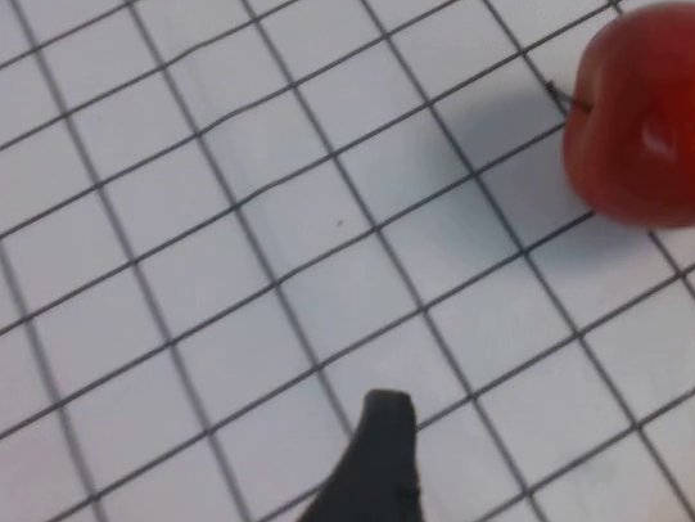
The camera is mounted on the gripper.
Question: Which is nearer in depth, the surface at (635,44) or the surface at (369,372)?
Answer: The surface at (635,44)

Question: How far into the scene is the surface at (66,482), counting from the camera?
Answer: 12.4in

Question: What's the depth of the surface at (631,511) in this frame?
Answer: 11.4in

Question: Estimate how far from the lens the surface at (615,454) is.
Answer: 11.7in

Question: What's the range from the camera to the surface at (592,280)?
Answer: 12.7in

Question: Checking: how far is the surface at (574,289) from my camera right now?
Answer: 12.6in

Question: How much is the distance from the surface at (631,511) to the surface at (66,482)?
Answer: 8.7in

Question: Find the real distance, not the image one, between the surface at (369,372) and the surface at (574,289).
Answer: 3.6in

